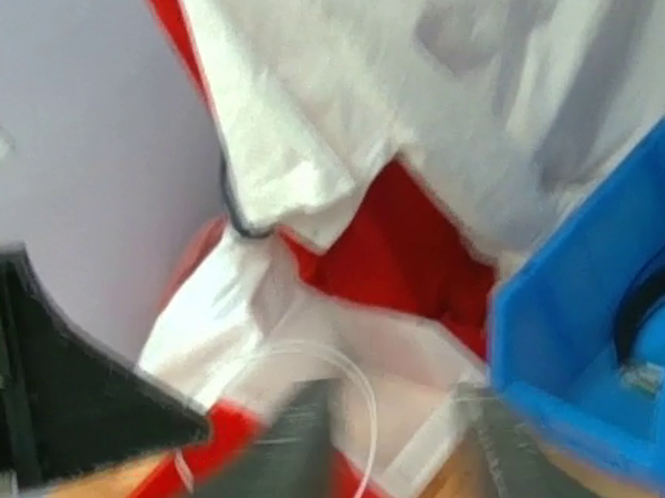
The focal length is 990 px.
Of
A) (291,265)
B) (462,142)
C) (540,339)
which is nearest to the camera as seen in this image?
(462,142)

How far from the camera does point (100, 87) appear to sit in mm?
985

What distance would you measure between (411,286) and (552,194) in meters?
0.133

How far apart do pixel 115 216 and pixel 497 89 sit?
1.558ft

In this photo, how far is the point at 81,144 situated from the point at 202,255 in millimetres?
159

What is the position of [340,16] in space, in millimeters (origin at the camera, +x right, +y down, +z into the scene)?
(6, -132, 566)

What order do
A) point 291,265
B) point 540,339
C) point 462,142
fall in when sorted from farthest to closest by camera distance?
point 291,265 > point 540,339 > point 462,142

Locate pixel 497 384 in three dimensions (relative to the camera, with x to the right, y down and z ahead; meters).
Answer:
(0.114, 0.093, 0.668)

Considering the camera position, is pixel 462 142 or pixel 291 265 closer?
pixel 462 142

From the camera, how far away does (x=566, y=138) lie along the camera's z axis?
735 mm

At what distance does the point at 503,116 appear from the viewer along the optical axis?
27.18 inches

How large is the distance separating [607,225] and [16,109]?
550mm

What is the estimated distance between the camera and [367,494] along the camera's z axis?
67.9 centimetres

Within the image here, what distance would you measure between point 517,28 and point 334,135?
0.163 metres

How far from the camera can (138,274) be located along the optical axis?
103.0 centimetres

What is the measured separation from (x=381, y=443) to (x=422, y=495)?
6.4cm

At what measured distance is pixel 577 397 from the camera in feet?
2.296

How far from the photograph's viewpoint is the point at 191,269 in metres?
1.019

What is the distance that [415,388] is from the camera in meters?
0.791

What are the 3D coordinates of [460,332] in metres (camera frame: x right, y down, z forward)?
(0.104, 0.067, 0.781)

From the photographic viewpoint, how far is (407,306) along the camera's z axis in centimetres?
76.8
